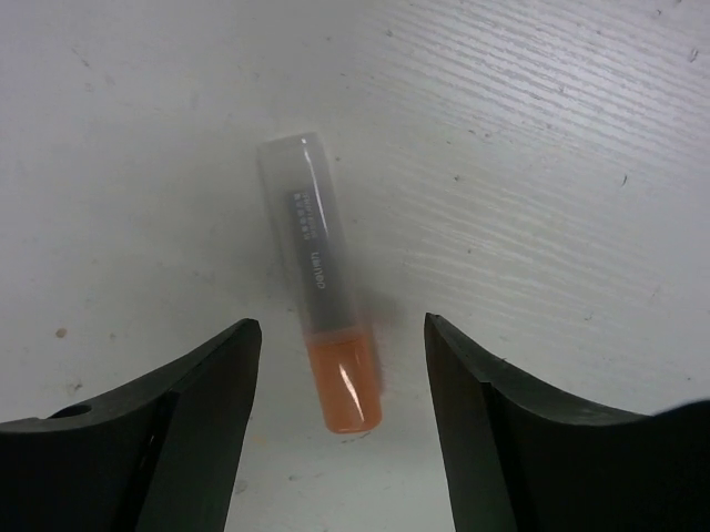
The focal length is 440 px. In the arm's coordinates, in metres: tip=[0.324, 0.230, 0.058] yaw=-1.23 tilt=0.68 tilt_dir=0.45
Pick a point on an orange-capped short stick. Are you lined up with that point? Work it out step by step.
Orange-capped short stick: at (322, 344)
Spot straight below the gripper: (351, 300)
Offset right in the picture ≈ -0.011 m
Offset up in the picture ≈ -0.017 m
Picture right, in the arm's axes = (cos(yaw), sin(yaw)) = (cos(-1.23), sin(-1.23)) = (0.334, -0.942)
Picture up, in the arm's axes = (-sin(yaw), cos(yaw)) = (0.942, 0.334)
Move = offset right × picture right + offset up × picture up = -0.011 × (0.334, -0.942) + (-0.017) × (0.942, 0.334) = (-0.020, 0.005) m
Goal = tip + move = (0.324, 0.230) + (-0.020, 0.005) = (0.304, 0.235) m
Length of the move = √((-0.020)² + 0.005²) = 0.021 m
Lined up (within 0.02 m)? 0.021 ≥ 0.02, so no
